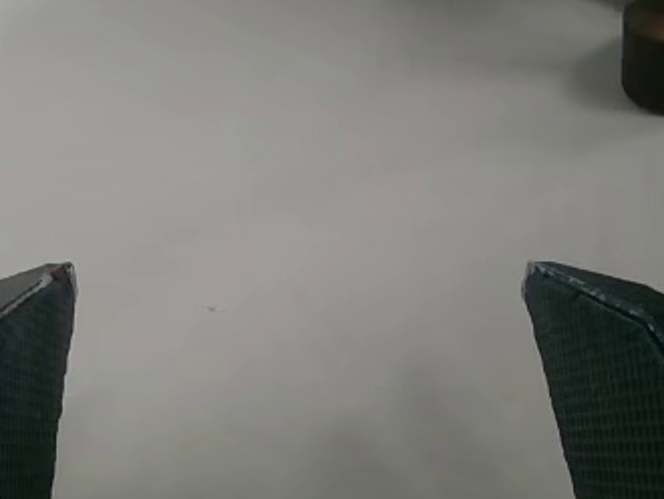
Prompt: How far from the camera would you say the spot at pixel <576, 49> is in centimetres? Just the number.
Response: 20.1

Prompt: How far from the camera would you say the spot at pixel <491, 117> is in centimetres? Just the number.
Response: 18.8

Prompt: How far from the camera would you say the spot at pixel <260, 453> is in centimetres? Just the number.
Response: 13.0

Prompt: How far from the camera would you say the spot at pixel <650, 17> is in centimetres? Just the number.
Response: 17.4

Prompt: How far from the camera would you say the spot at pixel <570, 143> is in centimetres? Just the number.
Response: 17.6

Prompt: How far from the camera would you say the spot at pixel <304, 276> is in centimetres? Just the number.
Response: 16.1

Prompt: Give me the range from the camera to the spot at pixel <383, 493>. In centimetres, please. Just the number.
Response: 12.2

